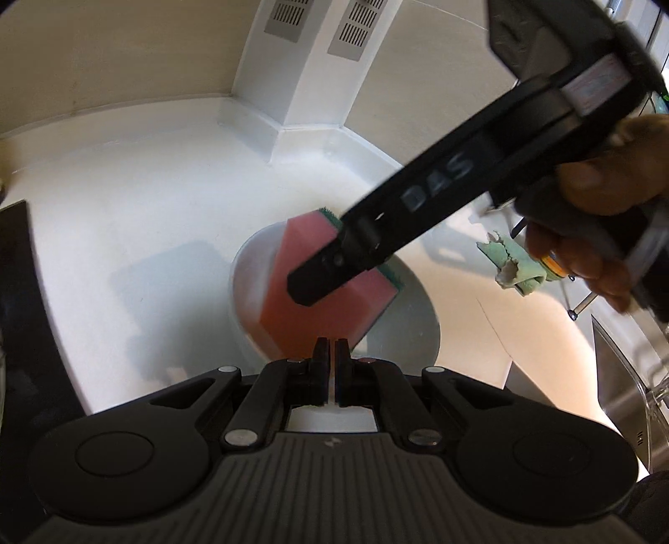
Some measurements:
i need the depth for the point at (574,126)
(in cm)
Approx. 7.4 cm.
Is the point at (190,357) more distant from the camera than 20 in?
No.
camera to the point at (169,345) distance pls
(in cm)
Approx. 21.0 cm.
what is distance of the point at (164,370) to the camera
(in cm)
Approx. 19.5 cm.
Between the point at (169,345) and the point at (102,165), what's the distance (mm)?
Approx. 282 mm.
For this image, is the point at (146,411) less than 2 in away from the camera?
No.
